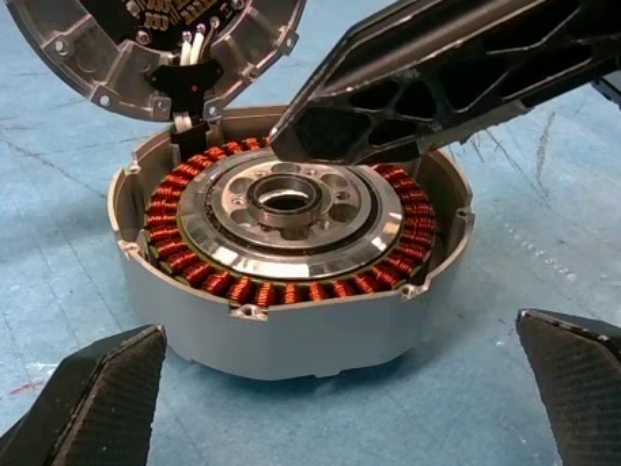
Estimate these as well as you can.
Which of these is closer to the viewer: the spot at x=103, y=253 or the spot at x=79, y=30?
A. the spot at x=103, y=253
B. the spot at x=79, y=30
B
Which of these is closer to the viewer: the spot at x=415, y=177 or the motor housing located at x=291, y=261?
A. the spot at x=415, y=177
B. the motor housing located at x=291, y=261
B
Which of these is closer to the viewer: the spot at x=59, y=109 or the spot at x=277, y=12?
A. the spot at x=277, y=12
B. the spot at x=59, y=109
A
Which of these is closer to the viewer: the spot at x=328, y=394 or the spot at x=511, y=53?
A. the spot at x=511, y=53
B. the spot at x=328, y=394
A
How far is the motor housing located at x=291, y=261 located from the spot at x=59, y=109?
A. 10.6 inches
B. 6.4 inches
B
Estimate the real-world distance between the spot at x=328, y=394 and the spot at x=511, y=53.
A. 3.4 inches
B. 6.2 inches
A
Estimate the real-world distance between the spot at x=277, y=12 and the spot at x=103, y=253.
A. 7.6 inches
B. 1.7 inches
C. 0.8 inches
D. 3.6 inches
D
